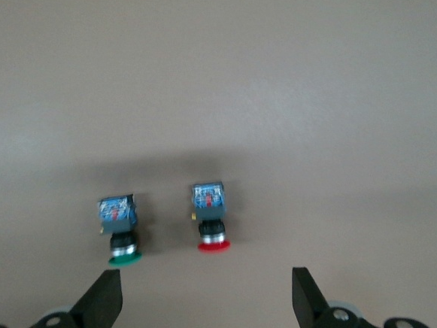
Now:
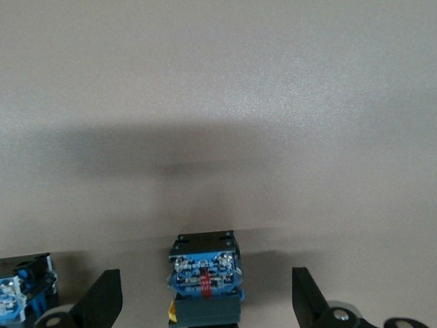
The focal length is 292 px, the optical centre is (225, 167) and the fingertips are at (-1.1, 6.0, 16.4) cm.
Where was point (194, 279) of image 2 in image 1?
[203, 198]
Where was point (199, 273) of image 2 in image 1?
[205, 195]
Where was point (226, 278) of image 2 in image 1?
[217, 197]
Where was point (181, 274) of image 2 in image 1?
[198, 196]
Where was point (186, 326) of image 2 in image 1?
[200, 220]
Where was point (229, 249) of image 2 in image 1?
[219, 185]
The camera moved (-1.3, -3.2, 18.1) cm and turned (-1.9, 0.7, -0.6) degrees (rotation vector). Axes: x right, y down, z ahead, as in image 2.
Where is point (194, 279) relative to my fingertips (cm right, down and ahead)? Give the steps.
Same point in image 1: (203, 198)
Lens distortion: small
With the camera's turn undone = (203, 198) rotated by (1.9, -0.7, 0.6) degrees = (199, 188)
Disparity in y = 188 − 279 = -91 px
Pixels from centre = 188 − 167 = 21 px
Depth = (focal length × move down − pixels from centre × move ahead) ÷ disparity = (292 × (-3.2) − 21 × 18.1) ÷ (-91) = (-934.4 − 380.1) ÷ (-91) = -1314.5 ÷ (-91) = 14.4 cm
Right of the camera = (x − centre x) × depth ÷ focal length = (194 − 225) × 14.4 ÷ 292 = -1.5 cm
Down from the camera = (y − centre y) × depth ÷ focal length = (279 − 167) × 14.4 ÷ 292 = 5.5 cm
From the fingertips = (right, down, depth) − fingertips = (-1.5, 5.5, 14.4) − (-1.1, 6.0, 16.4) = (-0.4, -0.5, -2.0) cm
Would closing now pinch that exact spot? yes
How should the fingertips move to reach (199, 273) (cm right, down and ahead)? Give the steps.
Same point in image 1: (205, 195)
Lens distortion: small
With the camera's turn undone = (205, 195) rotated by (1.9, -0.7, 0.6) degrees = (201, 185)
Disparity in y = 185 − 273 = -88 px
Pixels from centre = 185 − 167 = 18 px
Depth = (focal length × move down − pixels from centre × move ahead) ÷ disparity = (292 × (-3.2) − 18 × 18.1) ÷ (-88) = (-934.4 − 325.8) ÷ (-88) = -1260.2 ÷ (-88) = 14.3 cm
Right of the camera = (x − centre x) × depth ÷ focal length = (199 − 225) × 14.3 ÷ 292 = -1.3 cm
Down from the camera = (y − centre y) × depth ÷ focal length = (273 − 167) × 14.3 ÷ 292 = 5.2 cm
From the fingertips = (right, down, depth) − fingertips = (-1.3, 5.2, 14.3) − (-1.1, 6.0, 16.4) = (-0.2, -0.8, -2.1) cm
Would closing now pinch that exact spot? yes
